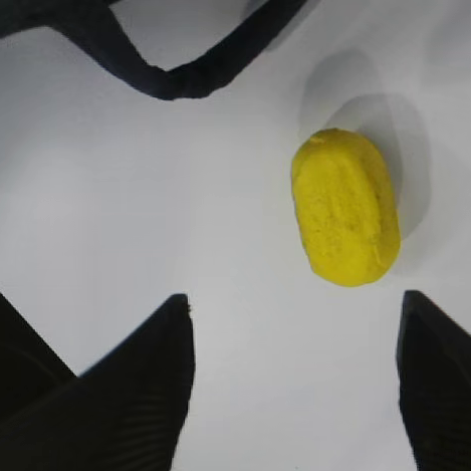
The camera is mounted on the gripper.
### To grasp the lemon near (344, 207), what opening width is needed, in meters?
Looks like 0.041 meters.

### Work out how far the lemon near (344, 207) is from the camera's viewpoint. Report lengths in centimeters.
It's about 19.4 centimeters away.

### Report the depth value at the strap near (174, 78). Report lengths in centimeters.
18.3 centimeters from the camera.

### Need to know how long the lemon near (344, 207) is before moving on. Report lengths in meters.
Around 0.066 meters, longest side.

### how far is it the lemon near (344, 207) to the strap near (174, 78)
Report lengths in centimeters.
The distance is about 8.0 centimeters.

